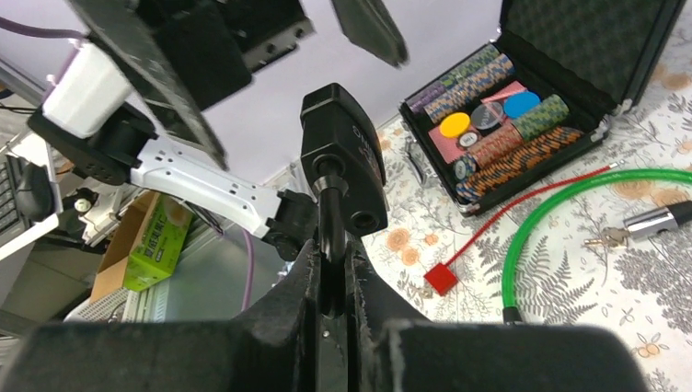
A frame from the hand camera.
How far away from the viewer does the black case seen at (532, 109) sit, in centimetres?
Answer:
55.0cm
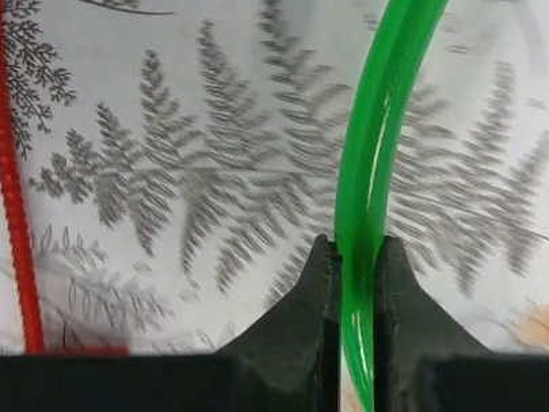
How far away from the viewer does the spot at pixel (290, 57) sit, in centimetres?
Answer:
16.9cm
